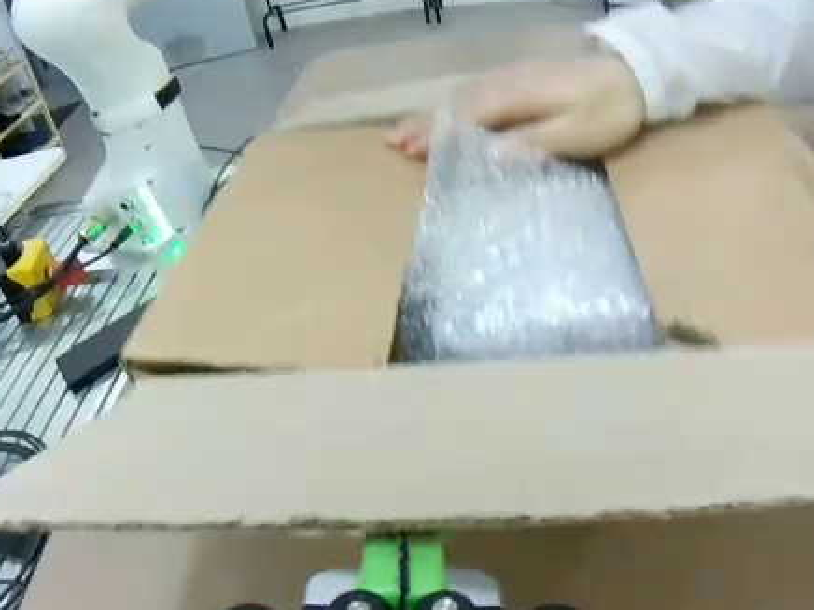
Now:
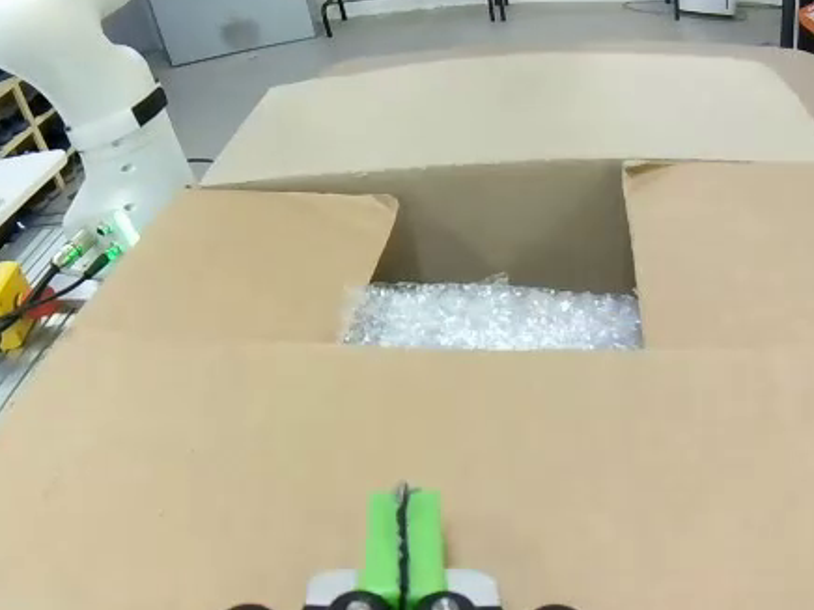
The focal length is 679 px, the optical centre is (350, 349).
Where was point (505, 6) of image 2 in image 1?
[439, 9]
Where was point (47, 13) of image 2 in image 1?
[87, 9]
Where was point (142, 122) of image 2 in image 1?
[163, 106]
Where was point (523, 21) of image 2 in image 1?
[459, 22]
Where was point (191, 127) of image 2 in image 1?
hidden
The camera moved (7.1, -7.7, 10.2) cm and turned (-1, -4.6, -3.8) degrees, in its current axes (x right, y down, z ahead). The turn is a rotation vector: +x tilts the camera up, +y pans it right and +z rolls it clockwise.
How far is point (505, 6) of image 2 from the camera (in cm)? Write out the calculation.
Same point in image 1: (439, 9)
Lens distortion: too large to triangulate
Depth ~ 318.6 cm
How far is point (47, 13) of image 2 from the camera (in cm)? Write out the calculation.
Same point in image 1: (87, 9)
Lens distortion: too large to triangulate
Depth ~ 50.7 cm
